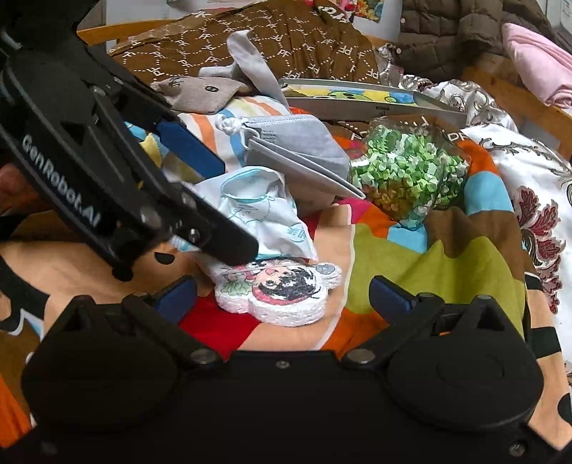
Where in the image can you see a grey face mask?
(296, 146)

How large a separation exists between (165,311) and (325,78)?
2.321 ft

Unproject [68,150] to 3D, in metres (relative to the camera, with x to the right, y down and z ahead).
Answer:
(-0.064, -0.023, 0.056)

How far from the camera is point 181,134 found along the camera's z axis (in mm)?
158

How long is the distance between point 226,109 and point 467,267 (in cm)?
23.6

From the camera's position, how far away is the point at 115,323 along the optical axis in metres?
0.07

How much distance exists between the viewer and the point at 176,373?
0.05 m

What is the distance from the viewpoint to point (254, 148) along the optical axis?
161 millimetres

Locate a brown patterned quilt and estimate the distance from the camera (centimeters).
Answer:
(310, 44), 66.8 centimeters

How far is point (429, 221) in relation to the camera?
23.8 centimetres

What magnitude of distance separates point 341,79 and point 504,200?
0.56 metres

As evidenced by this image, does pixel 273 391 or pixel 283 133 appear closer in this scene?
pixel 273 391

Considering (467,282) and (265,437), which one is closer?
(265,437)

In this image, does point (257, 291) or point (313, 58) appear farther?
point (313, 58)

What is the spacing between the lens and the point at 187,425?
0.122 ft

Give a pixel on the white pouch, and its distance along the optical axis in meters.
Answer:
[261,207], 0.148 meters

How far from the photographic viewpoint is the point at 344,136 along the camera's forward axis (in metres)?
0.39

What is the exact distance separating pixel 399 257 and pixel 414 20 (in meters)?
0.90

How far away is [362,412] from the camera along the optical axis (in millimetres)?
41

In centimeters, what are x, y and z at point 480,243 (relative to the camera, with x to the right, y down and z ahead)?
(15.4, 1.0, 17.6)
